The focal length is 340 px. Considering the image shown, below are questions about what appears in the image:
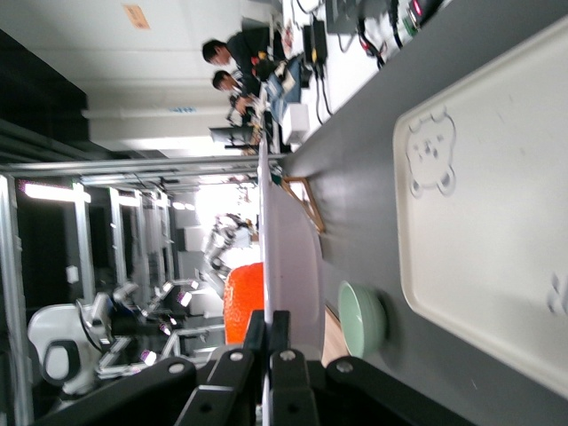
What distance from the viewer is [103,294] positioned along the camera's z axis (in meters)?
0.819

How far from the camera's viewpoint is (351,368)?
0.107m

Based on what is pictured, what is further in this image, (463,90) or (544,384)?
(463,90)

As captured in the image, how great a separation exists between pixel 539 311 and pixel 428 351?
0.213m

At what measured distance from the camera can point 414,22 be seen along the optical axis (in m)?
0.441

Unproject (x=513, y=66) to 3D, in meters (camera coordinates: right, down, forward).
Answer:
(0.193, -0.126, 0.290)

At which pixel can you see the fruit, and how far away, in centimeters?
[243,302], 19.9 centimeters

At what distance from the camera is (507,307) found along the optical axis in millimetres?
314

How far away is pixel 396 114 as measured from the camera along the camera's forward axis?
51.6 cm

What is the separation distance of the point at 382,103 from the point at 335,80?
1.035ft

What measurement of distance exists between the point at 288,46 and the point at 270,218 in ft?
4.465

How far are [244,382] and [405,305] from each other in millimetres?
471

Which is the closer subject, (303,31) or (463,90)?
(463,90)

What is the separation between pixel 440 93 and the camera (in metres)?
0.379

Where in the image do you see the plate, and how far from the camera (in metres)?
(284, 266), 0.179 metres

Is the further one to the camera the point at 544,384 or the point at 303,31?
the point at 303,31

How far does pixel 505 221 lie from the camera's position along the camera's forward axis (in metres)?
0.311

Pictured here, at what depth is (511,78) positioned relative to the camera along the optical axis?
294 mm

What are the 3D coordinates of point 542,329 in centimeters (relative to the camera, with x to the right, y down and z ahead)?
(20.8, 9.4, 27.6)
